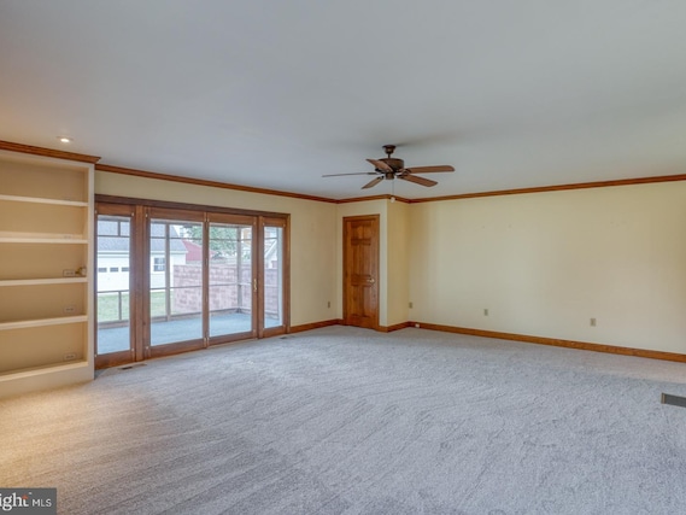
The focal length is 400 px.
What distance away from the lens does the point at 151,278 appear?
5548 mm

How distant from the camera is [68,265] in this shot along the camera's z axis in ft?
15.6

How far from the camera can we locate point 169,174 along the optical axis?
555 centimetres

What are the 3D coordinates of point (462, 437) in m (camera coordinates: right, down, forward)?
(0.94, 1.41, 3.07)

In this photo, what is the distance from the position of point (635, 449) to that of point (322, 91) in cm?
343

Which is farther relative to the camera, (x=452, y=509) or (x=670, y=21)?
(x=452, y=509)

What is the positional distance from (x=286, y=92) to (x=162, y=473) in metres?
2.68

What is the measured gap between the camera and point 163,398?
3996 millimetres

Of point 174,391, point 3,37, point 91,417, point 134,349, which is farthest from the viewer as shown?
point 134,349

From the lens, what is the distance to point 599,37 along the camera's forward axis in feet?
6.54

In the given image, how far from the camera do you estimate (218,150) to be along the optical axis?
4.30m

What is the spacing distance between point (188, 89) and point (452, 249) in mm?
5520

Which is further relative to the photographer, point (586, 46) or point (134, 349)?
point (134, 349)

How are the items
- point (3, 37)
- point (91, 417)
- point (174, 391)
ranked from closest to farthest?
point (3, 37) < point (91, 417) < point (174, 391)

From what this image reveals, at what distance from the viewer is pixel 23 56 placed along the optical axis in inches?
92.0

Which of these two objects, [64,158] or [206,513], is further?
[64,158]

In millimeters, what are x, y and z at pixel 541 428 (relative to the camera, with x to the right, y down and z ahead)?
(1635, 1404, 3192)

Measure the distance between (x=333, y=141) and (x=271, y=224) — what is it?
3258 millimetres

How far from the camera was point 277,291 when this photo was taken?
710 cm

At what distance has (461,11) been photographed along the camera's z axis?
5.94ft

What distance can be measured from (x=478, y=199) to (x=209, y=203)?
14.7 ft

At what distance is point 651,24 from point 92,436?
4502 mm

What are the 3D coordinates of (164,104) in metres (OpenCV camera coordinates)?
(-1.33, -1.15, 3.03)
